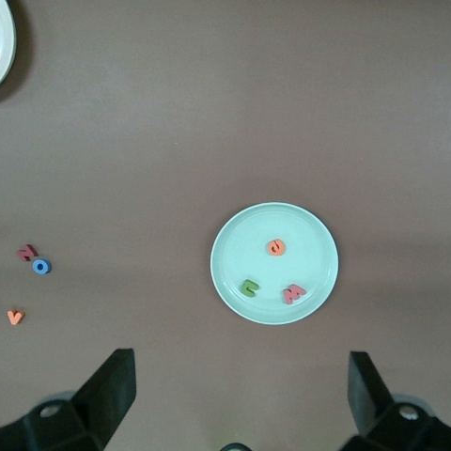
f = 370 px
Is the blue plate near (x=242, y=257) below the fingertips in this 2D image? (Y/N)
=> N.
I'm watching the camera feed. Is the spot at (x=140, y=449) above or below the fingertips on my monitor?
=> In the image, the spot at (x=140, y=449) is below the fingertips.
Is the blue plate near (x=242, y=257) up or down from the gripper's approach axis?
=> Go down.
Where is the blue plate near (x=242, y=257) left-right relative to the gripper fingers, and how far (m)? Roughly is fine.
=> Roughly 0.03 m left.
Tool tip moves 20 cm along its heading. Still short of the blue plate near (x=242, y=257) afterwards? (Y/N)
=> Y
